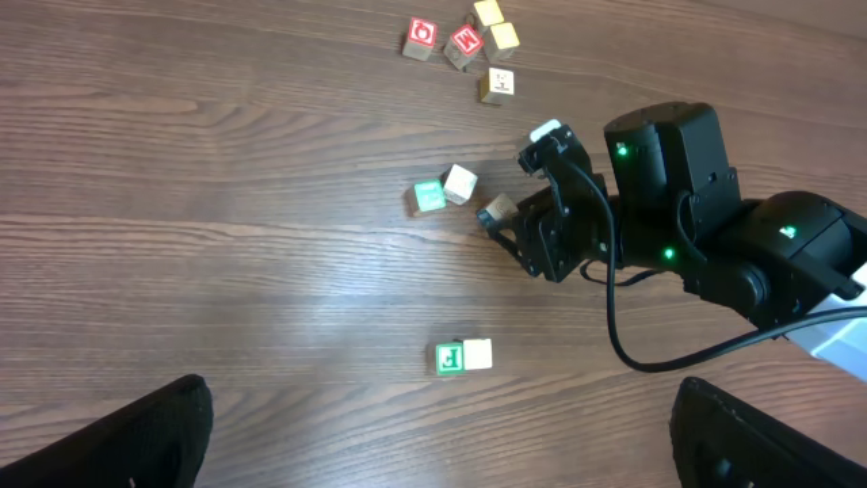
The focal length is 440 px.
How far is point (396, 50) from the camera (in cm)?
50.9
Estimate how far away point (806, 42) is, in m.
0.732
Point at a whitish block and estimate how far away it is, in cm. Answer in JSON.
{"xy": [458, 185], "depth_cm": 47.4}
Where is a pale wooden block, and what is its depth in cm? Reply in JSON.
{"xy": [497, 80], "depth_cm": 50.7}
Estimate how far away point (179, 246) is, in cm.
41.4
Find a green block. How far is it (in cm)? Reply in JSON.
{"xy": [450, 351], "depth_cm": 44.6}
